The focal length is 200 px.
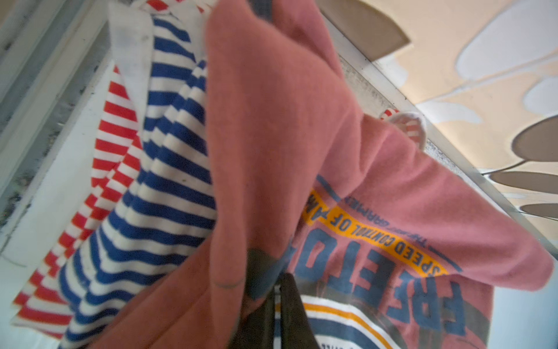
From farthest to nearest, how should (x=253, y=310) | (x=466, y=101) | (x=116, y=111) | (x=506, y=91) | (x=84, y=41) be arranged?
(x=466, y=101)
(x=506, y=91)
(x=84, y=41)
(x=116, y=111)
(x=253, y=310)

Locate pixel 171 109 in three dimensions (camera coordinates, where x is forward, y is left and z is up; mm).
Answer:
(90, 49, 28)

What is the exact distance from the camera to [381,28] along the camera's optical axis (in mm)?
182

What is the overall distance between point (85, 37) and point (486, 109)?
361 mm

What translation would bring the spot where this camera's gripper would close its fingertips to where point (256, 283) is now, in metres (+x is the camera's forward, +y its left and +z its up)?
(-0.019, 0.008, 0.012)

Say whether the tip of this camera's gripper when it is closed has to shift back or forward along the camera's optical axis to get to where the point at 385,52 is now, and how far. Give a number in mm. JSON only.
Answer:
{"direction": "forward", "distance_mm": 107}

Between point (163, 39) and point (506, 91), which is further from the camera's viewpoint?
point (506, 91)

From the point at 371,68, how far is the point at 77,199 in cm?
27.4

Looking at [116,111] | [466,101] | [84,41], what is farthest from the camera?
[466,101]

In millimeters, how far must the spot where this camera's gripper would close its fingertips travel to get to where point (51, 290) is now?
117

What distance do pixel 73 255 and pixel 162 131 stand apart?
0.076m

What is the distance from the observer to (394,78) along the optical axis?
0.225 meters

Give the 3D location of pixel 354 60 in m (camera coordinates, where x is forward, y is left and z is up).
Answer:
(0.208, -0.081, 0.114)

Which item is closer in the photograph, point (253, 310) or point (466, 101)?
point (253, 310)

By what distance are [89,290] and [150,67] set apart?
0.097 m

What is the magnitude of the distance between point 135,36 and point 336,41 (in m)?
0.181

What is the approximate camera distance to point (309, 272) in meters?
0.112

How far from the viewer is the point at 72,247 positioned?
0.103 meters

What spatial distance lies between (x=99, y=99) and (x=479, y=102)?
0.332 m

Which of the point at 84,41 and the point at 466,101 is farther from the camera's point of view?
the point at 466,101

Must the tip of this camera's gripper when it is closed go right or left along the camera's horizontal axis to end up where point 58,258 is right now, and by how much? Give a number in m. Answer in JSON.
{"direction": "left", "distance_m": 0.116}

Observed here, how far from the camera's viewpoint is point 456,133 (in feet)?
0.852

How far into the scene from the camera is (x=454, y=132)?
0.850 feet

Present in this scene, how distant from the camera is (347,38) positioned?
0.205 meters

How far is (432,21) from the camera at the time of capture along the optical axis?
0.528ft

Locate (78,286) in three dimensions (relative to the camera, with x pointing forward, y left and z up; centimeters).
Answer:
(9.4, 9.7, -5.1)

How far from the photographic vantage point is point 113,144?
10.6cm
